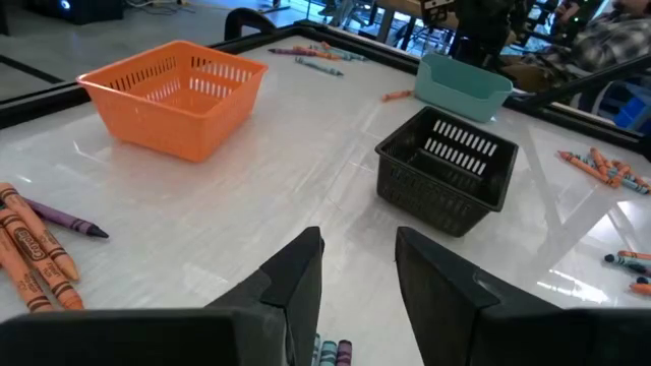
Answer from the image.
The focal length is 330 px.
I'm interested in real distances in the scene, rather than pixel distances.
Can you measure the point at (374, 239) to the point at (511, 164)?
16 cm.

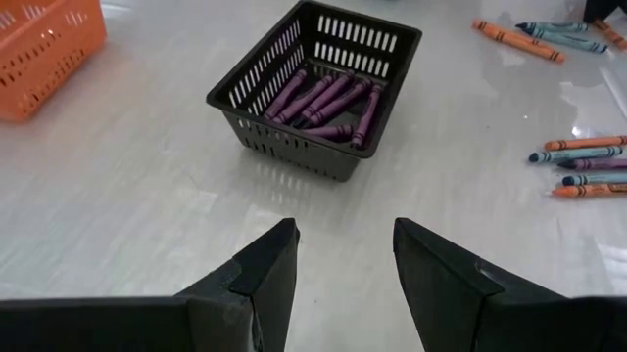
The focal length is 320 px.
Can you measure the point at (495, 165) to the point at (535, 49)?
20 cm.

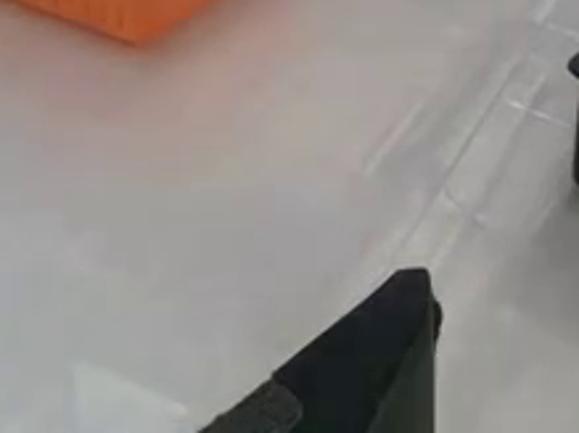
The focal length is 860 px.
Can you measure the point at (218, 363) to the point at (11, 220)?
8 cm.

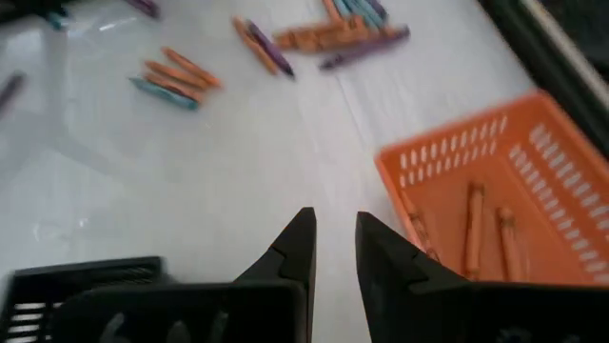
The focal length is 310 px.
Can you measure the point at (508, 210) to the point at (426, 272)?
19 cm.

